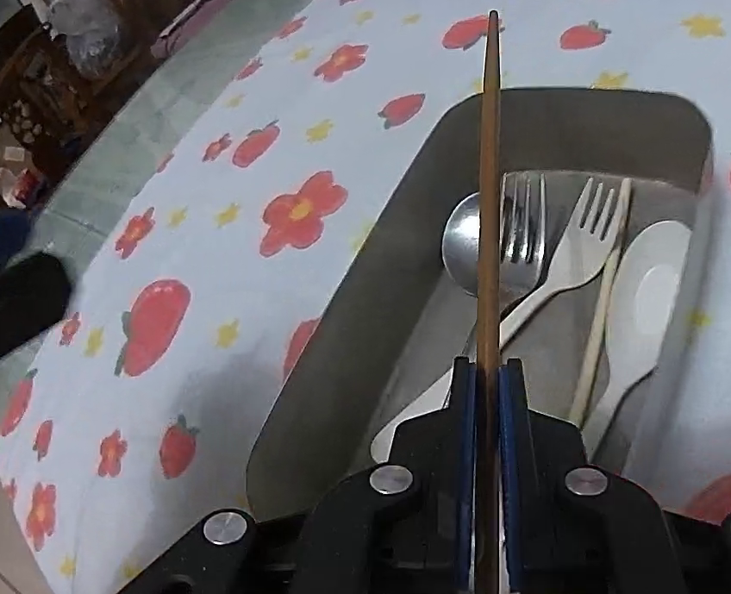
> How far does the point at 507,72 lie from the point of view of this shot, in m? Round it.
Around 0.32m.
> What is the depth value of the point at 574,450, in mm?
Depth: 87mm.
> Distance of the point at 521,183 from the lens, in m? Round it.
Roughly 0.25m.
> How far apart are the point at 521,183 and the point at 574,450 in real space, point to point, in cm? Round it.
They're about 19cm apart.
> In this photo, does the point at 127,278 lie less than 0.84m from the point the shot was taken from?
Yes.
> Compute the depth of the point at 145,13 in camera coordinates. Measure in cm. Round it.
That's 152cm.
